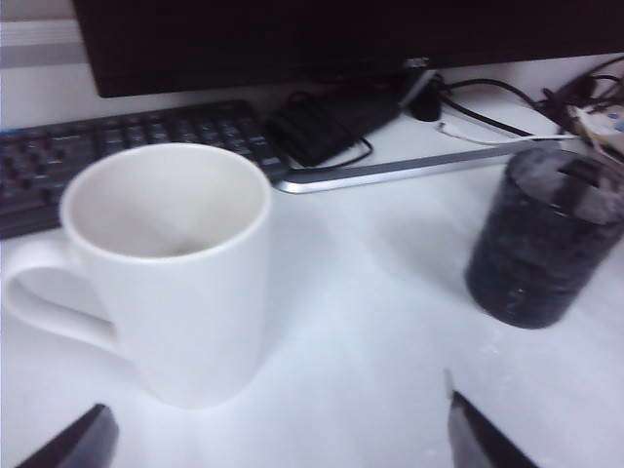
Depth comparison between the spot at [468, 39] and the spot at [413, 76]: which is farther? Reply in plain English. The spot at [413, 76] is the more distant one.
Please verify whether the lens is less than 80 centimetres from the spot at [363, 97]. yes
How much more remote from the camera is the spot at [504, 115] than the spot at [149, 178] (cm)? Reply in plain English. My estimate is 31.2 centimetres.
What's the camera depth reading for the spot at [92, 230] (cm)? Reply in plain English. The spot at [92, 230] sits about 19.4 centimetres away.
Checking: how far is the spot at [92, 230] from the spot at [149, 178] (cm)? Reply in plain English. The distance is about 3.9 centimetres.
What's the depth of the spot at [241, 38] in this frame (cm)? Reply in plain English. It's 33.0 centimetres away.
